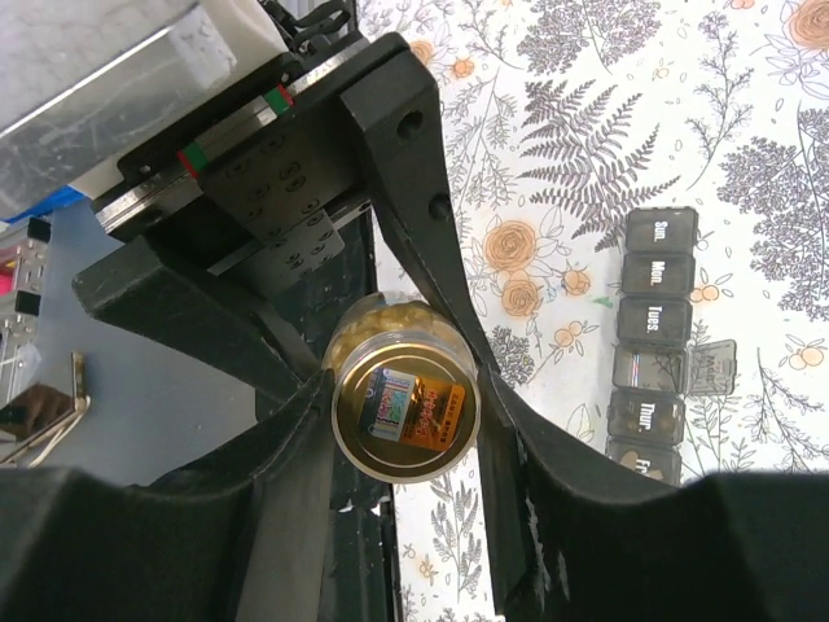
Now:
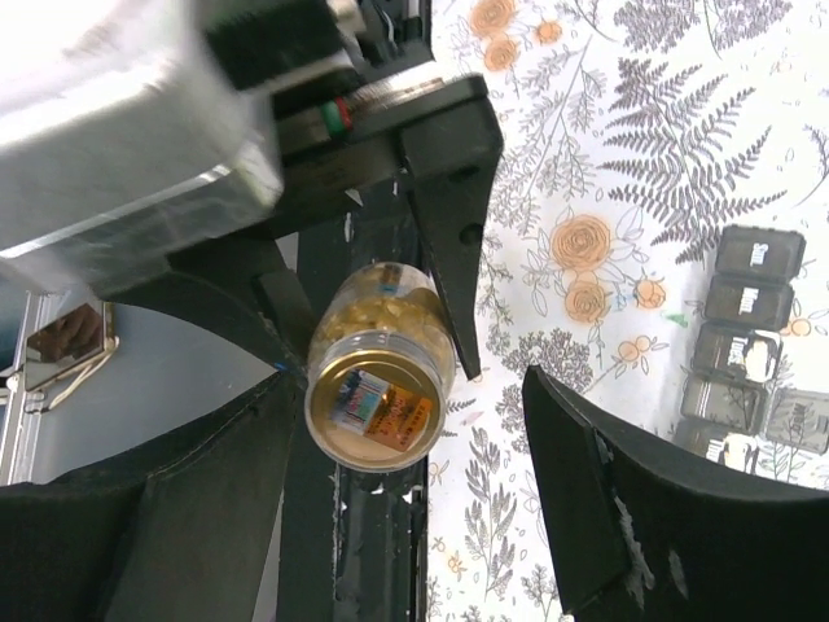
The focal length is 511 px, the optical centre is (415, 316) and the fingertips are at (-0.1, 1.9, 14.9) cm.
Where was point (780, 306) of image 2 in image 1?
[686, 273]
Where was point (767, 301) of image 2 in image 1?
[673, 270]
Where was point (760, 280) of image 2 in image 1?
[665, 253]
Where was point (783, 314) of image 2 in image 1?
[689, 280]
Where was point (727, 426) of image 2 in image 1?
[659, 393]
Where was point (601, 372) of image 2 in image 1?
[542, 360]
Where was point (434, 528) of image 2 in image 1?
[403, 535]
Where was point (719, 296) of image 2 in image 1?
[632, 272]
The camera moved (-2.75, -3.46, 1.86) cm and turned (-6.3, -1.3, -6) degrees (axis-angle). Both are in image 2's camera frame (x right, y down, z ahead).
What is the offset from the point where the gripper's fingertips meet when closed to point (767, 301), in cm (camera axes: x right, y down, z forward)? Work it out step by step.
In image 1: (673, 270)
Lens distortion: small
Without the rotation = (673, 270) rotated by (6.3, 1.3, 6) degrees = (698, 241)
Parallax in x = 698 - 767 = -69 px
Pixels from centre = 698 - 415 = 283 px
Depth = (focal length * move right - pixels from centre * move ahead) / parallax = (511 * (-2.75) - 283 * 1.86) / (-69) = (-1405.25 - 526.38) / (-69) = -1931.63 / (-69) = 28.0 cm
Right of the camera: about 19.6 cm
Down from the camera: about -0.9 cm
From the fingertips = (right, down, depth) - fingertips = (19.6, -0.9, 28.0) - (-0.1, 1.9, 14.9) = (19.7, -2.8, 13.1) cm
Is that point where the fingertips would close? no
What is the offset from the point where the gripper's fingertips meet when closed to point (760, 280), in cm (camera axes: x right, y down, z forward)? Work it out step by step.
In image 1: (665, 253)
Lens distortion: small
Without the rotation = (665, 253) rotated by (6.3, 1.3, 6) degrees = (692, 222)
Parallax in x = 692 - 760 = -68 px
Pixels from centre = 692 - 415 = 277 px
Depth = (focal length * move right - pixels from centre * move ahead) / parallax = (511 * (-2.75) - 277 * 1.86) / (-68) = (-1405.25 - 515.22) / (-68) = -1920.47 / (-68) = 28.2 cm
Right of the camera: about 19.4 cm
Down from the camera: about -2.0 cm
From the fingertips = (right, down, depth) - fingertips = (19.4, -2.0, 28.2) - (-0.1, 1.9, 14.9) = (19.5, -3.9, 13.3) cm
Is that point where the fingertips would close? no
